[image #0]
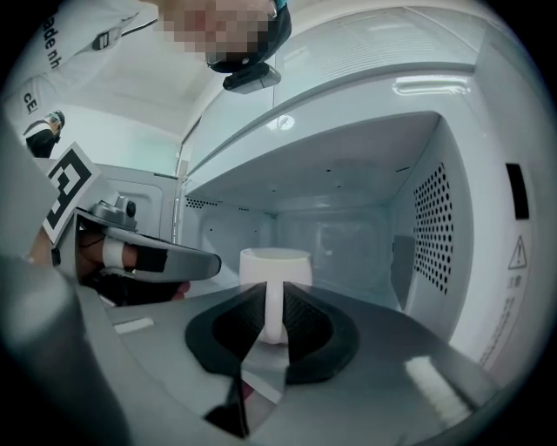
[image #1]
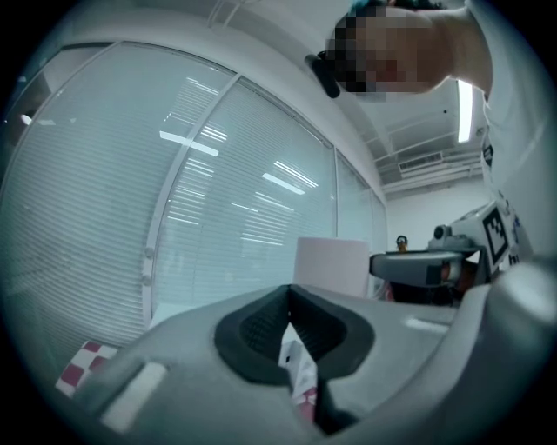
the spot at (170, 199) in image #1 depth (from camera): 1.5 ft.
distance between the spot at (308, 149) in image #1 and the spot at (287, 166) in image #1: 1.2 ft.
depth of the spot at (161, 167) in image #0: 6.2 ft.
